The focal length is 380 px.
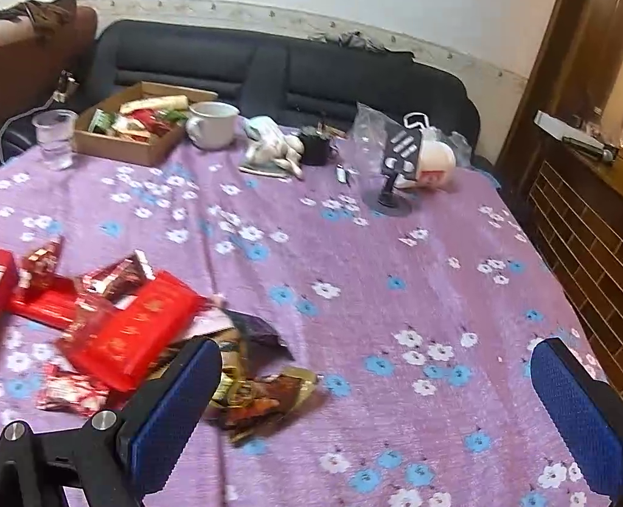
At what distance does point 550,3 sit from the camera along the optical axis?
129.8 cm

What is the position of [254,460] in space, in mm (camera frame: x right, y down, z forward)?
(-46, 147, 237)

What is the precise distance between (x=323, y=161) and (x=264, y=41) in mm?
1113

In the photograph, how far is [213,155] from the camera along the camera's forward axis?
0.592 meters

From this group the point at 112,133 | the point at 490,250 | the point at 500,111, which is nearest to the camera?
the point at 490,250

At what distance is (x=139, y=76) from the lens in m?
1.392

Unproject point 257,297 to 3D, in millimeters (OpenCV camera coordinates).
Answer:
(-54, 43, 371)

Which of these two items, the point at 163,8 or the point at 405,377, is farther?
the point at 163,8

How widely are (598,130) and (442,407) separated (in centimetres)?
145.2

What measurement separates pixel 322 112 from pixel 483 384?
1.336 meters

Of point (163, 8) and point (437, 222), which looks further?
point (163, 8)

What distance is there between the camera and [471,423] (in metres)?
0.281

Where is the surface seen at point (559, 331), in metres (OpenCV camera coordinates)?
(0.290, 0.099, 0.369)

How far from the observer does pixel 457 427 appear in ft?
0.913

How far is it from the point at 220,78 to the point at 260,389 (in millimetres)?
1486

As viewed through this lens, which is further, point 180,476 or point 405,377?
point 405,377

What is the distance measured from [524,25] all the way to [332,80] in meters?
1.060

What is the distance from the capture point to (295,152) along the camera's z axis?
23.77 inches

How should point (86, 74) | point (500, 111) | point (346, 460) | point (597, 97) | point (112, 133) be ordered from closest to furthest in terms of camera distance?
1. point (346, 460)
2. point (112, 133)
3. point (597, 97)
4. point (86, 74)
5. point (500, 111)

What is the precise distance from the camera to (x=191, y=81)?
141.2 centimetres

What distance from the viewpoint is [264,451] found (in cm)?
24.5

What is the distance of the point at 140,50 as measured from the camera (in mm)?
1362

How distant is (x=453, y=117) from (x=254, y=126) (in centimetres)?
119.2
